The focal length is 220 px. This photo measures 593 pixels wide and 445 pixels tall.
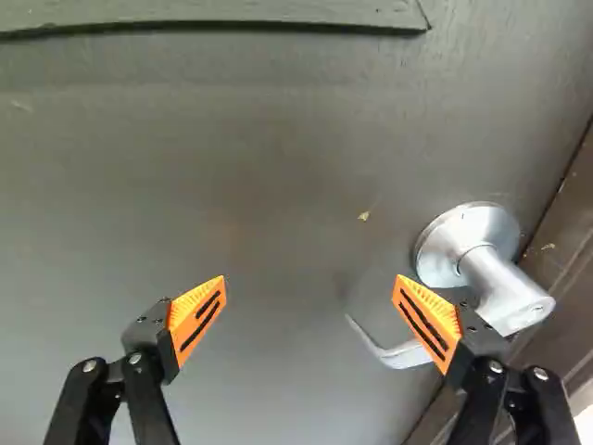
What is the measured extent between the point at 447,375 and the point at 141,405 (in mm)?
143

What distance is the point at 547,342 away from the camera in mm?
190

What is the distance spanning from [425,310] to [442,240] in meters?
0.079

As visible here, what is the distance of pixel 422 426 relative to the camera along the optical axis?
1.209ft

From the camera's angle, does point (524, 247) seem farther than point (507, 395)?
Yes

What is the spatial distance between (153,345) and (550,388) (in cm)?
18.1

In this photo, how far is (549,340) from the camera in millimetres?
188

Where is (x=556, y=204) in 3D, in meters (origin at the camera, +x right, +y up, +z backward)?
(0.210, 0.022, -0.178)

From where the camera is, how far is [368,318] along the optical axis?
0.245m

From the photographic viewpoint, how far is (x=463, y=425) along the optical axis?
7.9 cm

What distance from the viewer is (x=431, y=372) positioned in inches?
11.92

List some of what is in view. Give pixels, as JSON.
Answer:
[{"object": "lever", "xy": [504, 294]}]

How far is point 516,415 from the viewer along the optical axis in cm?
9.5

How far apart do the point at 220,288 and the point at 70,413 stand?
0.331 ft

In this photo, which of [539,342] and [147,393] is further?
[539,342]

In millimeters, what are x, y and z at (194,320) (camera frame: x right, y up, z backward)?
(-70, -57, -140)

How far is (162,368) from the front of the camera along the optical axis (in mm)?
111

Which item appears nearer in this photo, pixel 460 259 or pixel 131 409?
pixel 131 409
